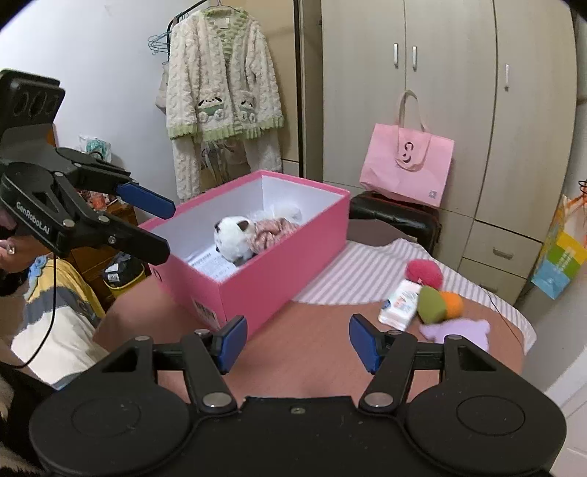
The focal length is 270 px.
Input: How far off is the bare brown counter located at (312, 352) from whoever took this picture? Give it in cm. Reply in plain English.
Output: It's roughly 31.6 centimeters from the lens.
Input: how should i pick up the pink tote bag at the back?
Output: grab it by the handle at the top and lift it gently straight up.
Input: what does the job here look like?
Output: it looks like small soft items on the table are being sorted or packed into the pink box.
Input: Depth of pixel (222, 269) from the viewer? Give it in cm. Reply in plain English.
Output: 44.4 centimeters or so.
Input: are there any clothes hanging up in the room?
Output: yes, on the left
Input: Is the separation between pixel (146, 137) and the camera under 200 centimeters?
Output: Yes.
